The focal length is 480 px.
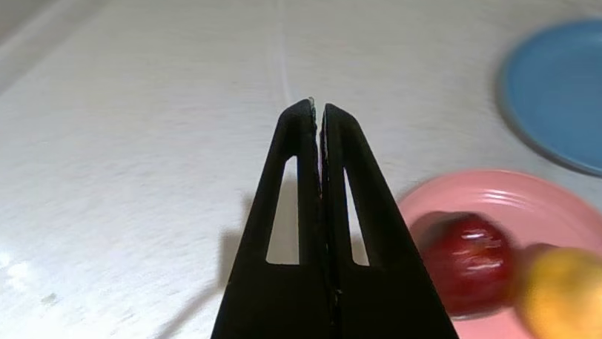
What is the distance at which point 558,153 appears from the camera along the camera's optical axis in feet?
1.455

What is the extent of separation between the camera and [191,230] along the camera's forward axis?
455 millimetres

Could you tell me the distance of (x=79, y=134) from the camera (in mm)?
536

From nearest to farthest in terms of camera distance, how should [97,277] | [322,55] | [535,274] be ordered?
[535,274], [97,277], [322,55]

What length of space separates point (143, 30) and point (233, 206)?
0.308 metres

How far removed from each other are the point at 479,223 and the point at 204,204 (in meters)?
0.251

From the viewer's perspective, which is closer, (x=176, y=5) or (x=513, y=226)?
(x=513, y=226)

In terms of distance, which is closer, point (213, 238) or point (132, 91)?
point (213, 238)

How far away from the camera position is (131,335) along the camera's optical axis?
40.8 centimetres

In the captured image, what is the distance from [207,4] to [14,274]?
0.400 meters

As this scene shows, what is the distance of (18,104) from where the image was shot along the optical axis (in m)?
0.576

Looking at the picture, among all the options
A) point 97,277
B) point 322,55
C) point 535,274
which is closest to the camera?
point 535,274

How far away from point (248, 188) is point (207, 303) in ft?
0.376

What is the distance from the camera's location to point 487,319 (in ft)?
1.249

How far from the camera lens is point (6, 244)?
46.8 centimetres

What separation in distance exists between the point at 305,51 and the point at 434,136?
7.17 inches

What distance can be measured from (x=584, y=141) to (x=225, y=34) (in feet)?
1.337

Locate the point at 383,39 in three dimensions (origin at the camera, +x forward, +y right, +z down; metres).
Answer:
(0.560, 0.095, -0.151)

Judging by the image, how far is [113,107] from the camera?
55.3cm

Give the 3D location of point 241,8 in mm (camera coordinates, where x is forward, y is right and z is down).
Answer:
(617, -79, -212)

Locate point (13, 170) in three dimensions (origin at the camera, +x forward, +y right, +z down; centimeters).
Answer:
(51.9, -32.5, 0.2)

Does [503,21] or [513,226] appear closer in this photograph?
[513,226]

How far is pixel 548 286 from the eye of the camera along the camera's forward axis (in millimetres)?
340
